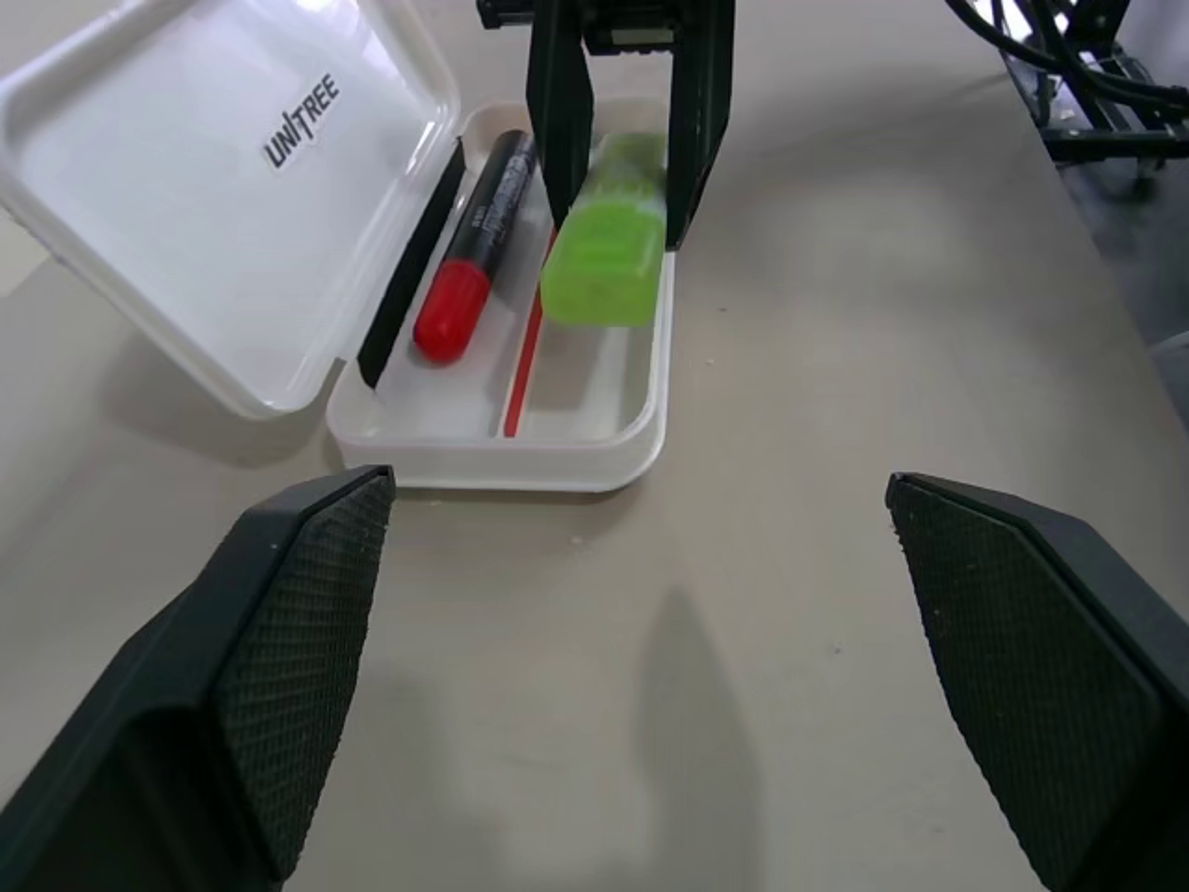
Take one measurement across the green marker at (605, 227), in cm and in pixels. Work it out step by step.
Real span ≈ 2.5 cm
Edges: (563, 223), (666, 233)
Span in the image = √((666 − 563)² + (233 − 223)²) = 103 px
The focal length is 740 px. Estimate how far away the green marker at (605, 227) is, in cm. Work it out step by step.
Depth = focal length × real span ÷ span in the image = 740 × 2.5 ÷ 103 = 18.0 cm
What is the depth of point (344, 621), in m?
0.08
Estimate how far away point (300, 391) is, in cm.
16.6
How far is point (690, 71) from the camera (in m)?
0.18
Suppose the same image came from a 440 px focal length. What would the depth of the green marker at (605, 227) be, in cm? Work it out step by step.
Depth = focal length × real span ÷ span in the image = 440 × 2.5 ÷ 103 = 10.7 cm
